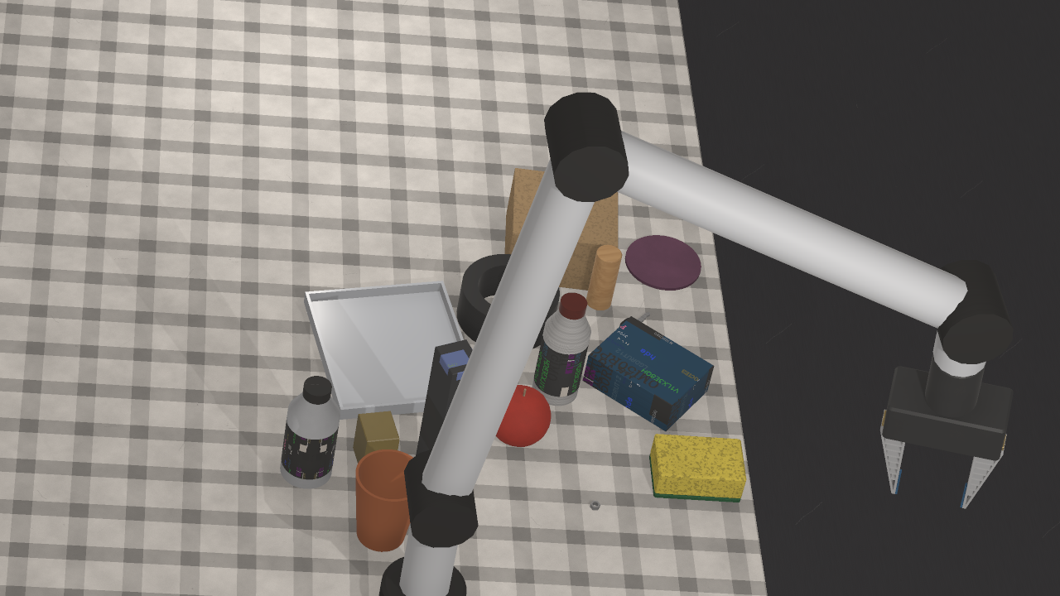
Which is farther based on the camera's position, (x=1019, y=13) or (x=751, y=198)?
(x=1019, y=13)

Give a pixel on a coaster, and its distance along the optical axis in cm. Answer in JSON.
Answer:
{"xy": [662, 262], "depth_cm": 361.6}

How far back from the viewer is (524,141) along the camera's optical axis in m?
3.745

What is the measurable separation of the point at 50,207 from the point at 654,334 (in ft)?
2.359

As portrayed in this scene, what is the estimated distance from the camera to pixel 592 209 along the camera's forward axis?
3.558 m

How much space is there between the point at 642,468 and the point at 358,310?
1.256 ft

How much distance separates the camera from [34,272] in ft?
11.329

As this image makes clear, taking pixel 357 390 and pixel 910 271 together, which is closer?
pixel 910 271

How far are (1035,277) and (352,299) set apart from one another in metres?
1.632

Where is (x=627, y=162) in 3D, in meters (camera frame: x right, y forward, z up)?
(0.087, 2.722, 0.121)

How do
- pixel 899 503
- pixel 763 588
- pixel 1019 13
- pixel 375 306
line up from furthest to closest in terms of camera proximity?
pixel 1019 13
pixel 899 503
pixel 375 306
pixel 763 588

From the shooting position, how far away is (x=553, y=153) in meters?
2.732

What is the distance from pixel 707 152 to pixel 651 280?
1.318 m

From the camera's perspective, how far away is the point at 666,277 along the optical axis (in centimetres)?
359.8

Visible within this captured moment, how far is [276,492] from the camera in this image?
10.717 feet

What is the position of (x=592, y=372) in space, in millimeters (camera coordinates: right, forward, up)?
(71, 3440, -84)

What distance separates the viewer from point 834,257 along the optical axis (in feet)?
9.256

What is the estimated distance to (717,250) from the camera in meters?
4.718

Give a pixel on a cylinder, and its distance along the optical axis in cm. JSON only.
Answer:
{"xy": [604, 277], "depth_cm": 350.8}
